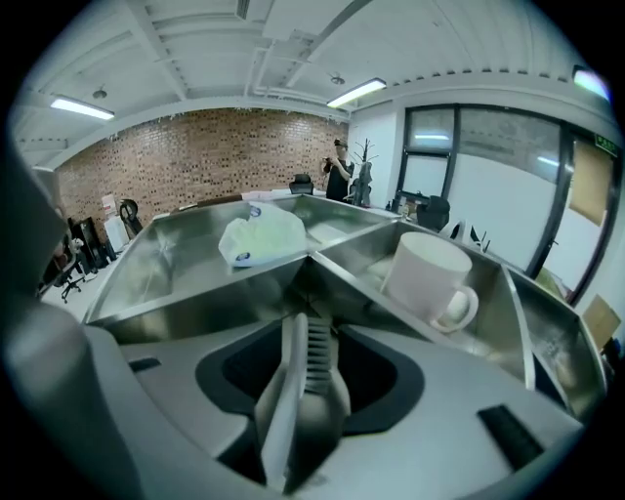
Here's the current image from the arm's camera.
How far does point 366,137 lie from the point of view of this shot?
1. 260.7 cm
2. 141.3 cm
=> 1. 260.7 cm
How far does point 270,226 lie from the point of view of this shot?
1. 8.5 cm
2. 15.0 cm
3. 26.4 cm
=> 3. 26.4 cm
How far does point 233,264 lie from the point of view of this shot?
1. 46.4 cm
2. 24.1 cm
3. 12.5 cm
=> 2. 24.1 cm
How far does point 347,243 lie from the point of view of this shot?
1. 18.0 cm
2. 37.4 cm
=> 1. 18.0 cm
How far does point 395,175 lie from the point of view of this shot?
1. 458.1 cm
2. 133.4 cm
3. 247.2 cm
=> 3. 247.2 cm
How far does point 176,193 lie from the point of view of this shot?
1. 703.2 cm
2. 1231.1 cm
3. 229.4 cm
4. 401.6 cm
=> 3. 229.4 cm
